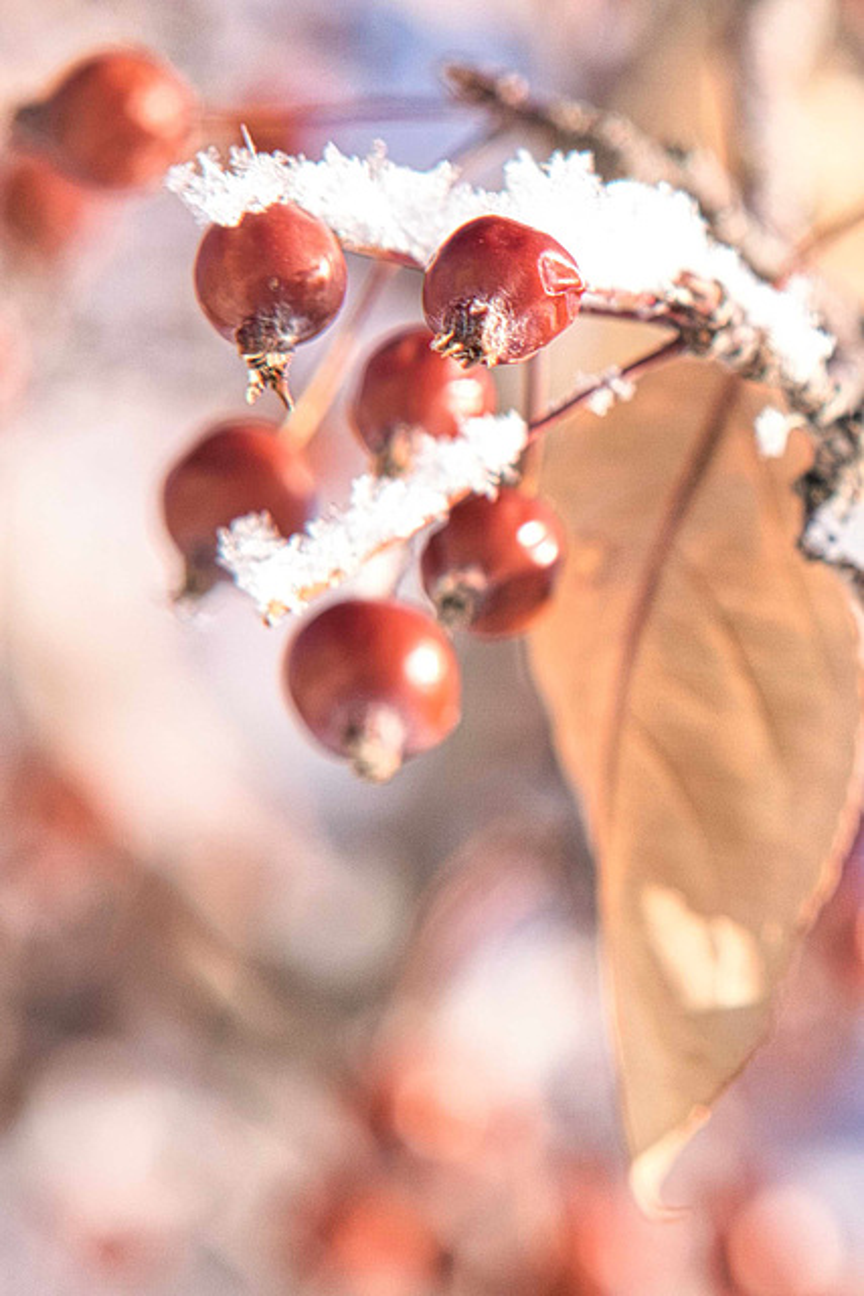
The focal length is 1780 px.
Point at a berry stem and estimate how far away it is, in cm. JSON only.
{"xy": [324, 114], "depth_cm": 13.5}
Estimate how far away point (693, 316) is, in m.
0.085
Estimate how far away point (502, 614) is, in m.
0.102
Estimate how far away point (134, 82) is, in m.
0.118
